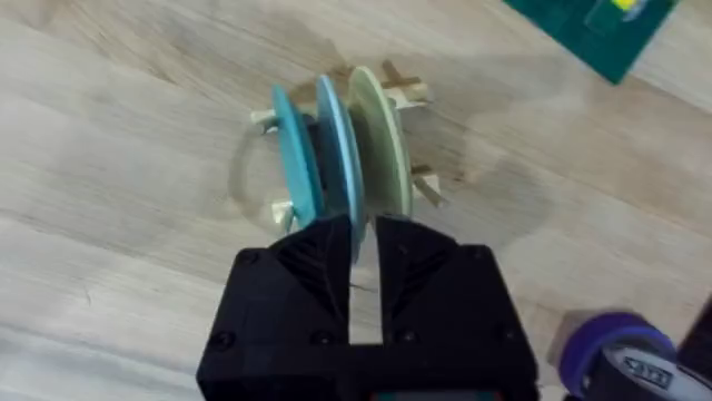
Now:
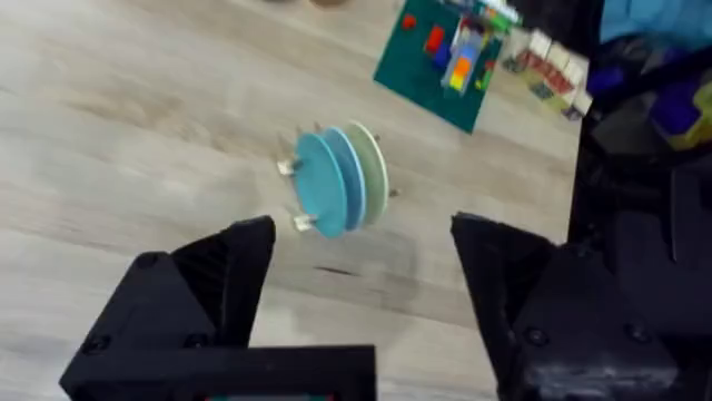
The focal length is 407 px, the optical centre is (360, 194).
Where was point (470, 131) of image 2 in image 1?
[615, 80]
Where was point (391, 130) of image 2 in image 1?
[466, 66]
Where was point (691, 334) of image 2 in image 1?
out of view
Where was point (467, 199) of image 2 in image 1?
[574, 198]
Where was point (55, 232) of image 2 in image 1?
out of view
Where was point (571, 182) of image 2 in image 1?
out of view
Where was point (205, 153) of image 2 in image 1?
[137, 80]
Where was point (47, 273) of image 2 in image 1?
out of view
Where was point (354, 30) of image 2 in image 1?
out of view
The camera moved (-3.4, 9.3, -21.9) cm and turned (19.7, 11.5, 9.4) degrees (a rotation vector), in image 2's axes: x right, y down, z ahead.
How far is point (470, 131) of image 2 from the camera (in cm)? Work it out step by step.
Match in image 1: (615, 80)
Lens distortion: small
Corrected for the turn = (615, 80) rotated by (-19.7, -11.5, -9.4) degrees = (496, 198)
Parallax in y = 198 - 131 = 67 px
Pixels from centre = 198 - 194 = 4 px
Depth = (focal length · move down - pixels from centre · move ahead) / parallax = (407 · 9.3 - 4 · (-21.9)) / 67 = (3785.1 - (-87.6)) / 67 = 3872.7 / 67 = 57.8 cm
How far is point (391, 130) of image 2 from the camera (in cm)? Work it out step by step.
Match in image 1: (466, 66)
Lens distortion: small
Corrected for the turn = (466, 66) rotated by (-19.7, -11.5, -9.4) degrees = (369, 203)
Parallax in y = 203 - 130 = 73 px
Pixels from centre = 203 - 194 = 9 px
Depth = (focal length · move down - pixels from centre · move ahead) / parallax = (407 · 9.3 - 9 · (-21.9)) / 73 = (3785.1 - (-197.1)) / 73 = 3982.2 / 73 = 54.6 cm
